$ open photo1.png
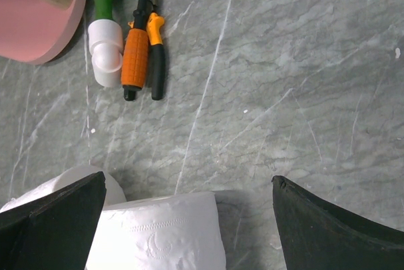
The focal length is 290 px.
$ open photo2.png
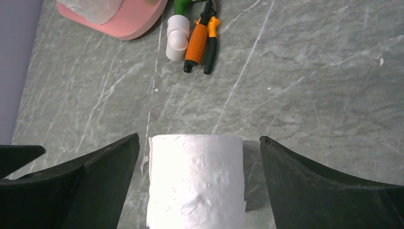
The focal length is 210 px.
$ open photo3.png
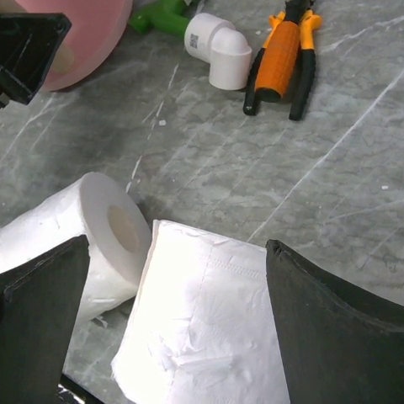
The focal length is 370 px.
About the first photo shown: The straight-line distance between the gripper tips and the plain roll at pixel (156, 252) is 8.0 cm.
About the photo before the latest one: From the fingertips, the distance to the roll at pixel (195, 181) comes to 7.2 cm.
